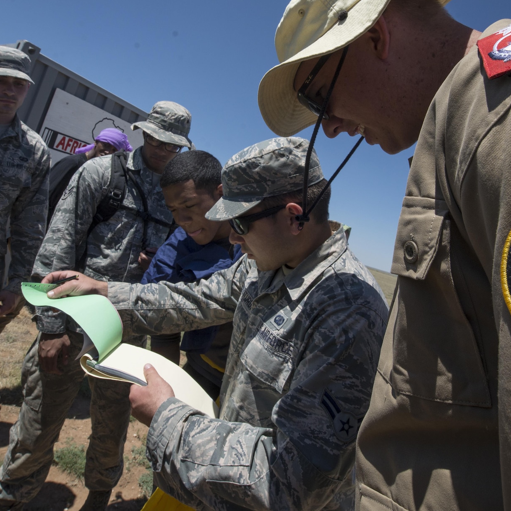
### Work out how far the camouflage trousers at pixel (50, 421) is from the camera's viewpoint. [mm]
1273 mm

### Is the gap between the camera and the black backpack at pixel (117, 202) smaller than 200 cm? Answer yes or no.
Yes

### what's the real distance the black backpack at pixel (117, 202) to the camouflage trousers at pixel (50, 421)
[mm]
574 mm

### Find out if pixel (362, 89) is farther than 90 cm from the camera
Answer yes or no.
No

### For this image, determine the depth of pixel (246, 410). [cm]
78.7 cm

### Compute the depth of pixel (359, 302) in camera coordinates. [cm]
74.1 cm

